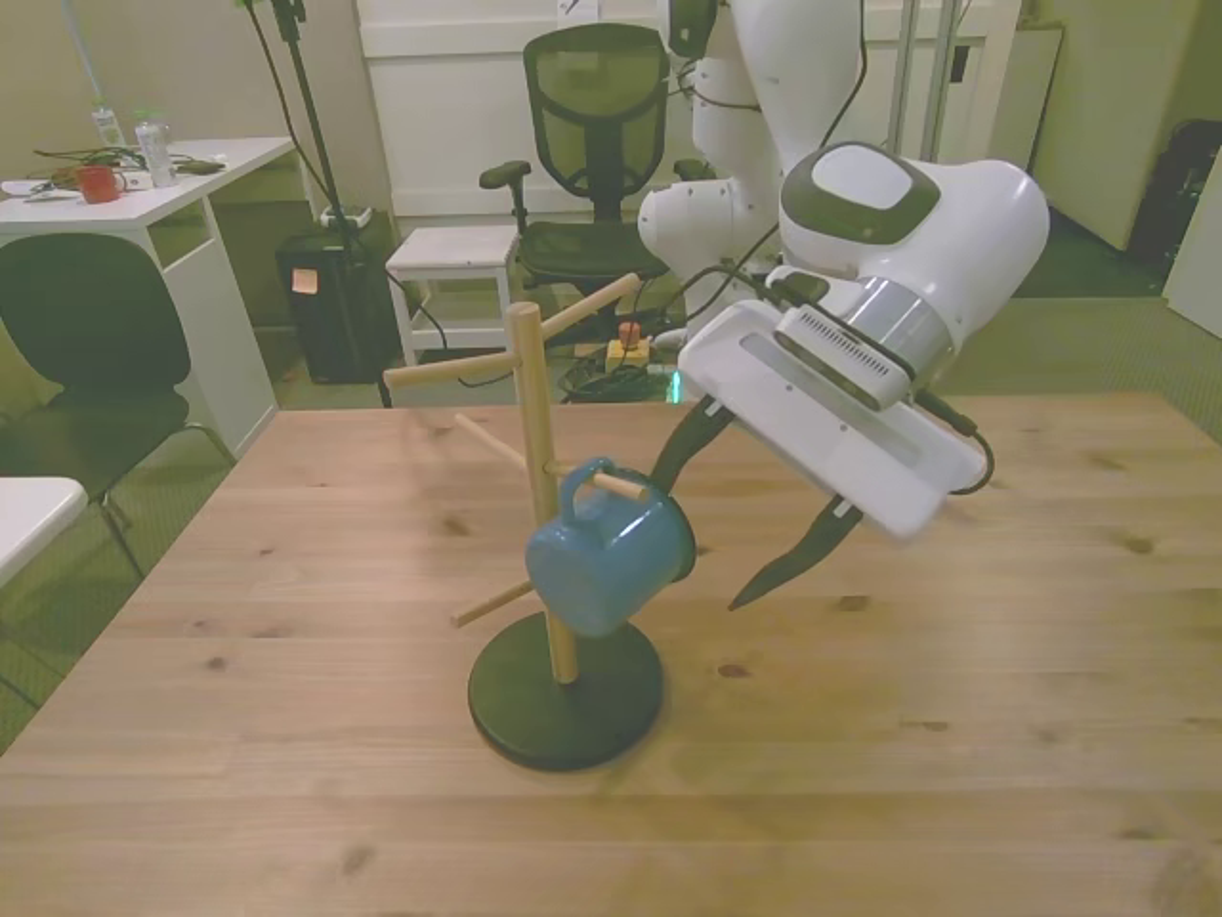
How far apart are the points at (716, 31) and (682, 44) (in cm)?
4.0
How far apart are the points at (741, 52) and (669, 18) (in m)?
0.085
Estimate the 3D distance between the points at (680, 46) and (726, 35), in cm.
5.1
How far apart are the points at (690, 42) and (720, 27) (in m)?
0.035
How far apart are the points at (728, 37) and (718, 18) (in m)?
0.023
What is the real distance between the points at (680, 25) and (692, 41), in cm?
2.0
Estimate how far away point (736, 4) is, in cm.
68.0
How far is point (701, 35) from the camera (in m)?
0.780
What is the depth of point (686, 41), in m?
0.793
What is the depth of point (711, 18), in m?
0.754
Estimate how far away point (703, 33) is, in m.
0.777
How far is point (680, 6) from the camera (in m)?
0.766
